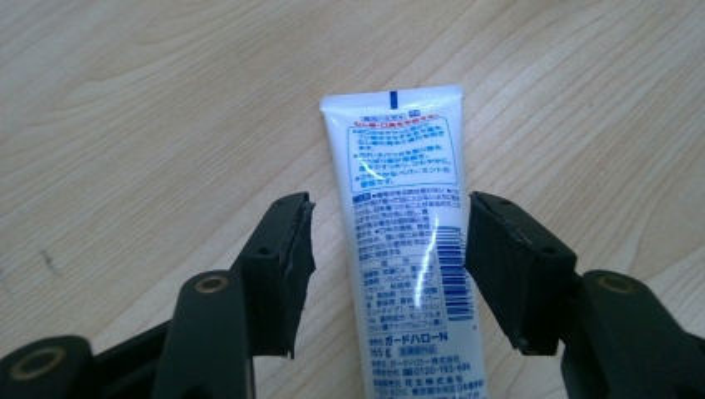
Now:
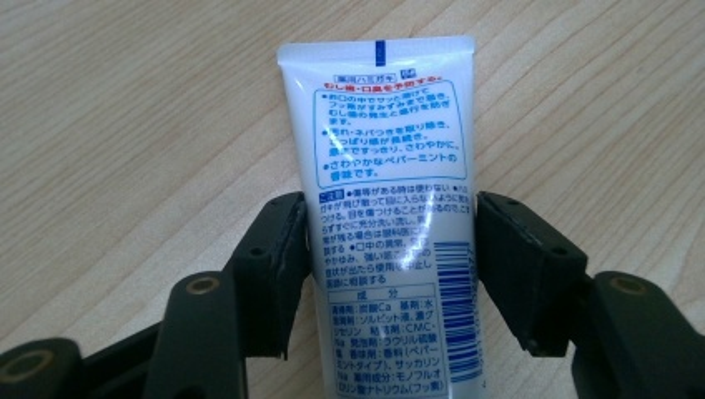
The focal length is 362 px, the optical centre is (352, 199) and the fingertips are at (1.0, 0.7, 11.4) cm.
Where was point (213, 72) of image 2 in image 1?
[274, 117]
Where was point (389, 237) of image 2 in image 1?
[402, 223]
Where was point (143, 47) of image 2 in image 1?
[225, 102]
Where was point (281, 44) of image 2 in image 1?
[323, 96]
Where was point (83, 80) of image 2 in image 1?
[183, 126]
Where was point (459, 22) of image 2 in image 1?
[451, 76]
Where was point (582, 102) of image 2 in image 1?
[547, 129]
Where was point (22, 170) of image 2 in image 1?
[140, 190]
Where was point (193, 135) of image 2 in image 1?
[259, 162]
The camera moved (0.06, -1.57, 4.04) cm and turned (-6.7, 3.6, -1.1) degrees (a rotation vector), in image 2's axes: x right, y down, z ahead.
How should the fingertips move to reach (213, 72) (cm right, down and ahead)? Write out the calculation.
In image 1: (274, 117)
Lens distortion: small
Without the rotation = (274, 117) rotated by (6.7, -3.6, 1.1) degrees = (249, 68)
Disparity in x = 249 − 213 = 36 px
Pixels from centre = 249 − 352 = -103 px
Depth = (focal length × move right − pixels from centre × move ahead) ÷ disparity = (362 × 0.06 − (-103) × 4.04) ÷ 36 = (21.72 − (-416.12)) ÷ 36 = 437.84 ÷ 36 = 12.2 cm
Right of the camera = (x − centre x) × depth ÷ focal length = (213 − 352) × 12.2 ÷ 362 = -4.7 cm
Down from the camera = (y − centre y) × depth ÷ focal length = (72 − 199) × 12.2 ÷ 362 = -4.3 cm
From the fingertips = (right, down, depth) − fingertips = (-4.7, -4.3, 12.2) − (1.0, 0.7, 11.4) = (-5.7, -5.0, 0.8) cm
Is that point where the fingertips would close? no
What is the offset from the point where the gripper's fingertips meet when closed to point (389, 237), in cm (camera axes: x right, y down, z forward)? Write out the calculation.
In image 1: (402, 223)
Lens distortion: small
Without the rotation = (402, 223) rotated by (6.7, -3.6, 1.1) degrees = (379, 181)
Disparity in y = 181 − 237 = -56 px
Pixels from centre = 181 − 199 = -18 px
Depth = (focal length × move down − pixels from centre × move ahead) ÷ disparity = (362 × (-1.57) − (-18) × 4.04) ÷ (-56) = (-568.34 − (-72.72)) ÷ (-56) = -495.62 ÷ (-56) = 8.9 cm
Right of the camera = (x − centre x) × depth ÷ focal length = (389 − 352) × 8.9 ÷ 362 = 0.9 cm
Down from the camera = (y − centre y) × depth ÷ focal length = (237 − 199) × 8.9 ÷ 362 = 0.9 cm
From the fingertips = (right, down, depth) − fingertips = (0.9, 0.9, 8.9) − (1.0, 0.7, 11.4) = (-0.1, 0.2, -2.5) cm
Is that point where the fingertips would close? yes
